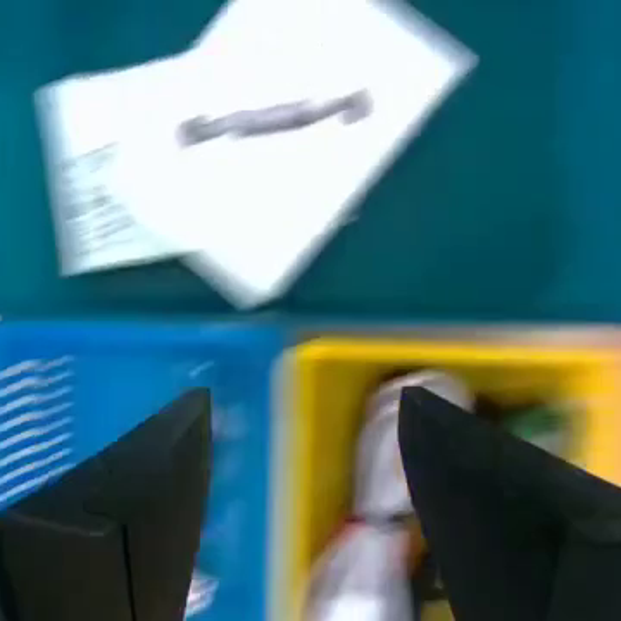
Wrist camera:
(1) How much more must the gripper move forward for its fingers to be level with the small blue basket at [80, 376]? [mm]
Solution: The small blue basket at [80, 376] is 134 millimeters ahead.
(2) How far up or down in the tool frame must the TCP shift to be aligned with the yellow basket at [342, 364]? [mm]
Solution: The gripper's vertical error to the yellow basket at [342, 364], expressed in its own frame, is 31 millimeters down.
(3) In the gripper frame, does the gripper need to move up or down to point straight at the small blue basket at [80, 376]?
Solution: In gripper coordinates, the vertical direction toward the small blue basket at [80, 376] is down.
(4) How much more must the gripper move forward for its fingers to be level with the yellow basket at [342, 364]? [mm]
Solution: The yellow basket at [342, 364] is 89 millimeters ahead.
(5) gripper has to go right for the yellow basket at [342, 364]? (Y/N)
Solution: Y
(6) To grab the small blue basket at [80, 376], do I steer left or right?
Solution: My answer: left.
